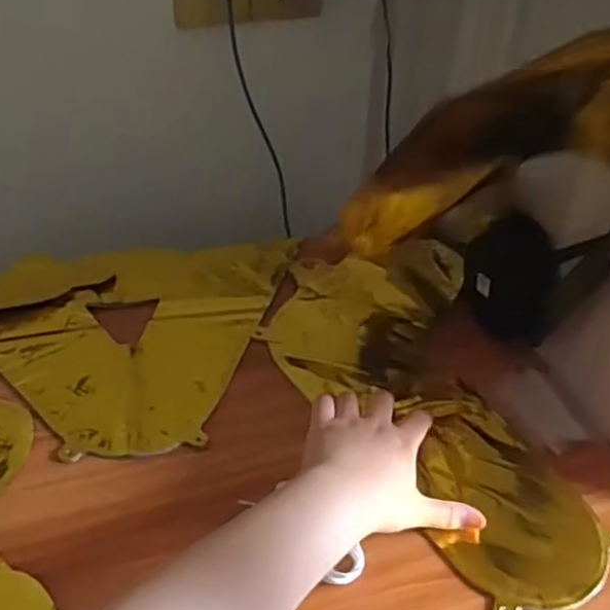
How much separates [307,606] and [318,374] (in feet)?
0.723

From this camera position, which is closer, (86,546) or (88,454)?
(86,546)

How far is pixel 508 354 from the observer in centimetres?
67.2

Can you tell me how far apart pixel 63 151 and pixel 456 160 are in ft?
2.707

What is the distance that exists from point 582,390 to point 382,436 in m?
0.207

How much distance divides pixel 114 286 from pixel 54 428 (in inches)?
7.30

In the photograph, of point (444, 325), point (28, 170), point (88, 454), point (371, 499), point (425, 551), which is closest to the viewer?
point (371, 499)

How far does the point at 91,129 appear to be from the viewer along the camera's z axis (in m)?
1.156

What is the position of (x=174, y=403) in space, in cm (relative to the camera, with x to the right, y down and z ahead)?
(-11.4, 8.6, 61.2)

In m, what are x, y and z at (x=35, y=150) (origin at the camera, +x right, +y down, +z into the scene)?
(-0.419, -0.238, 1.099)

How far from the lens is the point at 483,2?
0.659 m

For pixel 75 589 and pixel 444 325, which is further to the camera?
pixel 444 325

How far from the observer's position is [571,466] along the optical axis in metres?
0.585

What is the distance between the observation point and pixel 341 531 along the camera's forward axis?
0.434 meters

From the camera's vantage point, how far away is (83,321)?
691mm

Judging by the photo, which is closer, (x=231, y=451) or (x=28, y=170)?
(x=231, y=451)

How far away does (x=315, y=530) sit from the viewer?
1.346 feet

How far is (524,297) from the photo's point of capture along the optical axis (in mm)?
670

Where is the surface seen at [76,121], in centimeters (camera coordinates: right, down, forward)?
(-36.8, -29.3, 114.2)

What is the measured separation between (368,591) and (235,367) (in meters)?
0.241

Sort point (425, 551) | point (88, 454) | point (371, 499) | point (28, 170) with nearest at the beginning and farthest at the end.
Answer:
point (371, 499)
point (425, 551)
point (88, 454)
point (28, 170)

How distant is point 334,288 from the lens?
71.8 cm

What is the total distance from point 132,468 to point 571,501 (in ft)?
1.138
